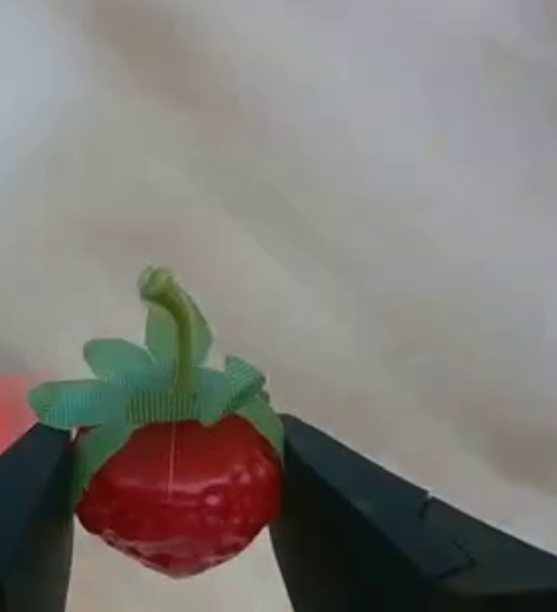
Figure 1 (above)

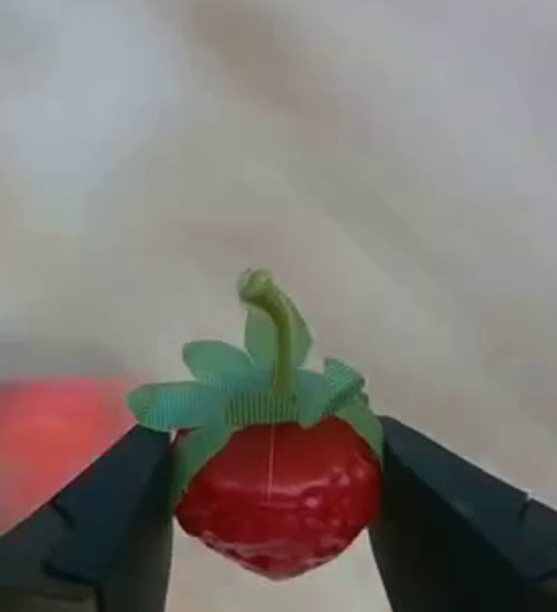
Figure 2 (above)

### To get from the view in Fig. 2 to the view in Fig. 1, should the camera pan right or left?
right

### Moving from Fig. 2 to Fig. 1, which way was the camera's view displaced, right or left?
right

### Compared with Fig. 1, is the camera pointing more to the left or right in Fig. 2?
left

